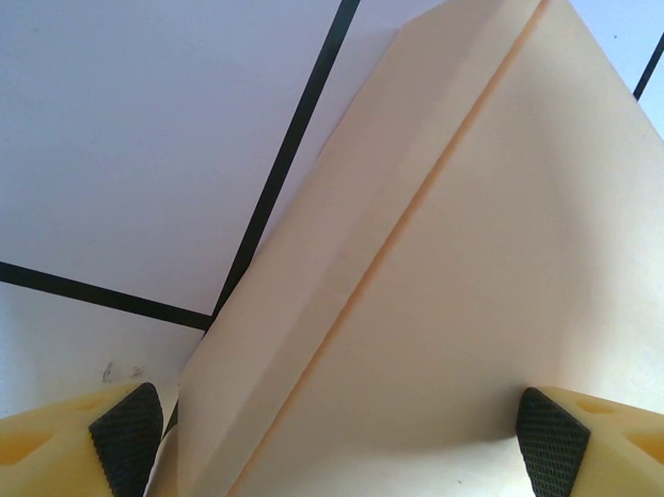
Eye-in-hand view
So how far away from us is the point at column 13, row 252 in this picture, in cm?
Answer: 8.3cm
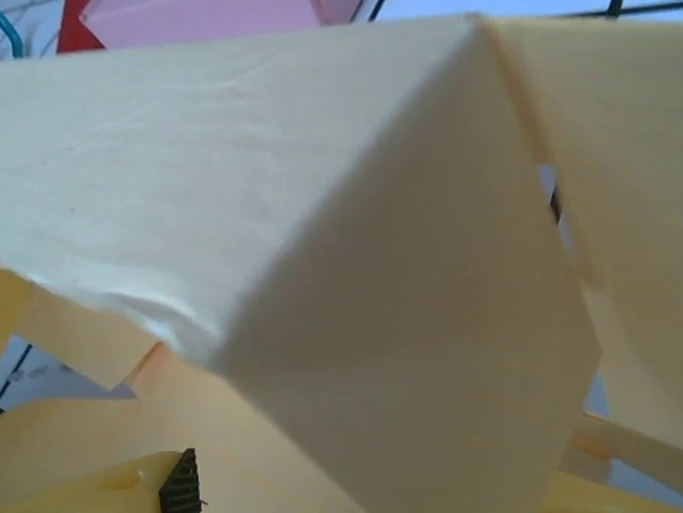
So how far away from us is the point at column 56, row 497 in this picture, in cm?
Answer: 7.1cm
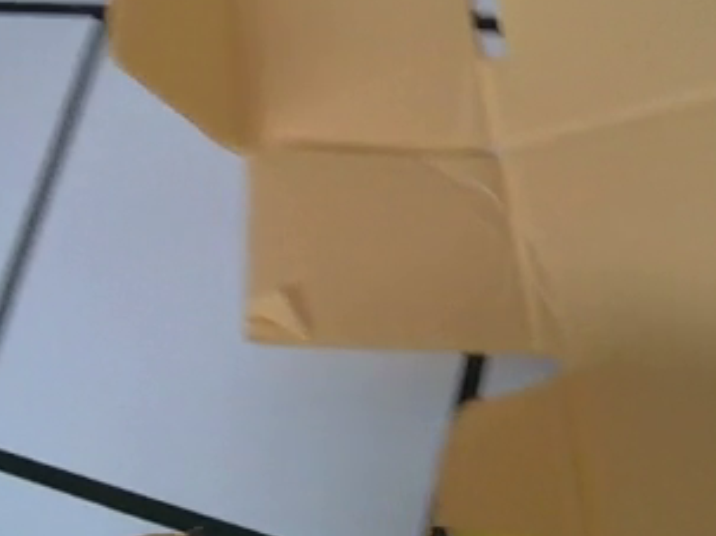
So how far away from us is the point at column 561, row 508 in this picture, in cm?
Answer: 14.4cm
